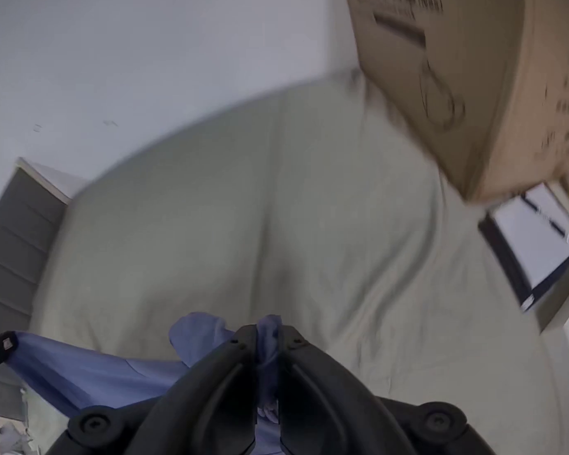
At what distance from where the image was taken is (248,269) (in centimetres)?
39.0

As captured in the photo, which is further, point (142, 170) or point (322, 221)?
point (142, 170)

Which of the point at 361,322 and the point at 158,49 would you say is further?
the point at 158,49

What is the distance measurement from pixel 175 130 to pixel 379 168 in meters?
0.727

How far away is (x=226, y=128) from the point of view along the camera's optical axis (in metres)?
0.652

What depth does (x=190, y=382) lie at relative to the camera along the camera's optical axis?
0.060 meters

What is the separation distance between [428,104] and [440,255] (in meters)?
0.284

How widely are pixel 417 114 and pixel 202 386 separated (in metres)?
0.558

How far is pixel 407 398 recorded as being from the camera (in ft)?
0.747

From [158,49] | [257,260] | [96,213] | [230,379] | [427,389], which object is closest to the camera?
[230,379]

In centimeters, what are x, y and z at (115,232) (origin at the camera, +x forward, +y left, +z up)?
(56.7, 49.4, -1.3)

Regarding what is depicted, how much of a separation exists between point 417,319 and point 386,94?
560 millimetres

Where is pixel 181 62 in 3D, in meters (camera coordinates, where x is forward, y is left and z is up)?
(0.569, 0.310, 0.523)

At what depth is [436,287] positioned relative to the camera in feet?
0.956

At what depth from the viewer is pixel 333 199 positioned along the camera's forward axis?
41.6cm

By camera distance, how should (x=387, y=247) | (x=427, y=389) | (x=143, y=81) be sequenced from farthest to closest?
(x=143, y=81), (x=387, y=247), (x=427, y=389)

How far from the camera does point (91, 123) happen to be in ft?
2.095

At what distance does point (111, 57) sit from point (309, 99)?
25.85 inches

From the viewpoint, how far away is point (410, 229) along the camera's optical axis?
13.68 inches

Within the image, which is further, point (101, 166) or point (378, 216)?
point (101, 166)

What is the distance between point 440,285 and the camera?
29.1 cm

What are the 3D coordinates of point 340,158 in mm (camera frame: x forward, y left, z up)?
(464, -117, 142)

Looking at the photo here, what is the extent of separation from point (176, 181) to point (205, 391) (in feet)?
2.035
